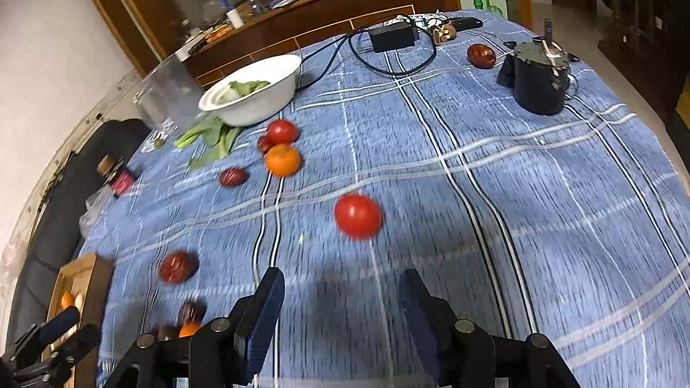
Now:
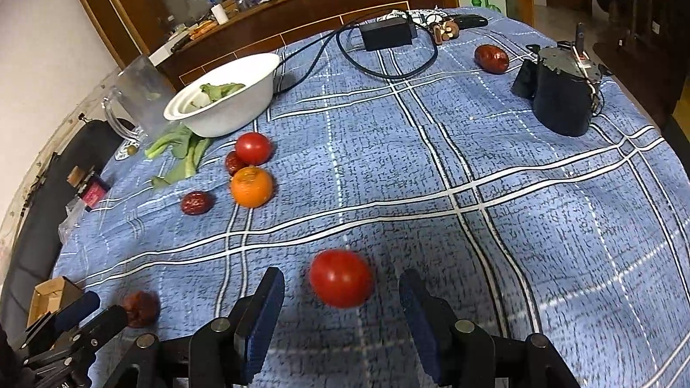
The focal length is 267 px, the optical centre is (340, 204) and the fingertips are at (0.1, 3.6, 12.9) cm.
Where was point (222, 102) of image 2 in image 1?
[251, 96]
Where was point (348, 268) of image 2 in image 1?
[364, 205]
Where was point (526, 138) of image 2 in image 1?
[504, 117]
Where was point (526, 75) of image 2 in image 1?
[507, 67]
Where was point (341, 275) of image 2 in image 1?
[359, 210]
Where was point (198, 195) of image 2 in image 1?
[234, 170]
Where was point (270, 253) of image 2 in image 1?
[299, 209]
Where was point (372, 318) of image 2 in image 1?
[382, 248]
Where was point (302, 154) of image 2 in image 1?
[323, 135]
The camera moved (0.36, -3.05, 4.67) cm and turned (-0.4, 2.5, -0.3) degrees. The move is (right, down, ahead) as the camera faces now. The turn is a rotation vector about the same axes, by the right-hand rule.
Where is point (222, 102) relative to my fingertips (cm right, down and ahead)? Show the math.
In image 1: (251, 96)
Lens distortion: too large to triangulate
Depth ≈ 22.9 cm
Right of the camera ≈ -11.5 cm
Down from the camera ≈ -9.9 cm
Offset = (right, down, depth) − fingertips = (-11.5, -9.9, 22.9) − (0.1, 3.6, 12.9) = (-11.6, -13.5, 10.0) cm
Would closing now pinch that exact spot? no
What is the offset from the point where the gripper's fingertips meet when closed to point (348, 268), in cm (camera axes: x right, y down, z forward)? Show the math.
In image 1: (364, 205)
Lens distortion: small
With the camera's turn undone = (364, 205) rotated by (0.4, -2.5, 0.3) degrees = (352, 203)
Disparity in y = 203 − 268 = -65 px
Pixels from centre = 203 − 204 = -1 px
Depth = (focal length × move down − pixels from centre × move ahead) / disparity = (267 × (-3.05) − (-1) × 4.67) / (-65) = (-814.35 − (-4.67)) / (-65) = -809.68 / (-65) = 12.5 cm
Right of the camera = (x − centre x) × depth / focal length = (348 − 340) × 12.5 / 267 = 0.4 cm
Down from the camera = (y − centre y) × depth / focal length = (268 − 204) × 12.5 / 267 = 3.0 cm
Offset = (right, down, depth) − fingertips = (0.4, 3.0, 12.5) − (0.1, 3.6, 12.9) = (0.3, -0.6, -0.4) cm
Would closing now pinch that exact spot? yes
